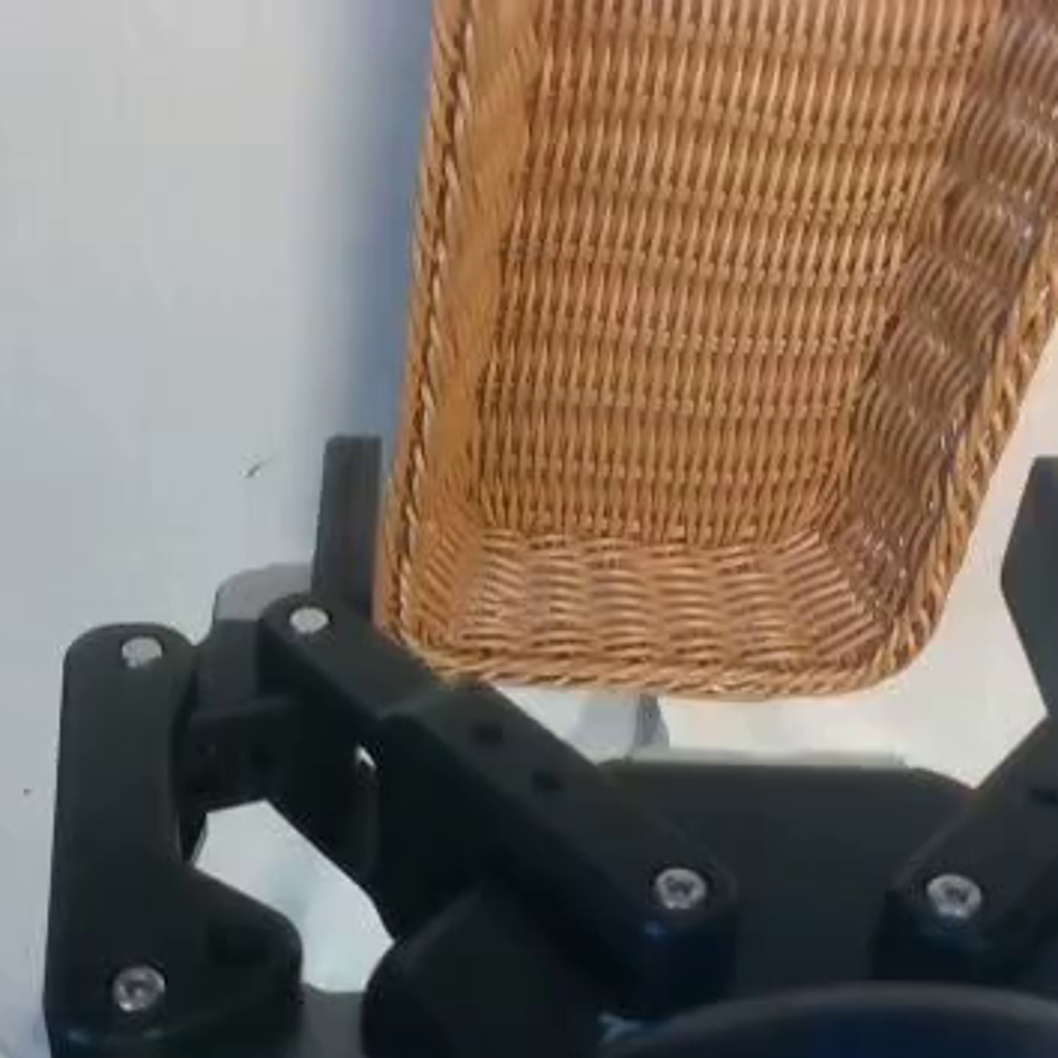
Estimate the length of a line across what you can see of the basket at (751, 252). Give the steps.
True size ≈ 18.7 cm
Edges: (411, 310), (1037, 354)
Apparent size = √((1037 - 411)² + (354 - 310)²) = 628 px
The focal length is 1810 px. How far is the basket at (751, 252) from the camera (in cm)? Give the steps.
Distance = focal length · true size / apparent size = 1810 · 18.7 / 628 = 53.9 cm
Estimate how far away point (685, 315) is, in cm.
59.1
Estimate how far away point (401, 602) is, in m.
0.61
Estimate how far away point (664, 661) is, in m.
0.64
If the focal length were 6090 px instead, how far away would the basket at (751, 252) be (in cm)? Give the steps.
Distance = focal length · true size / apparent size = 6090 · 18.7 / 628 = 181.3 cm
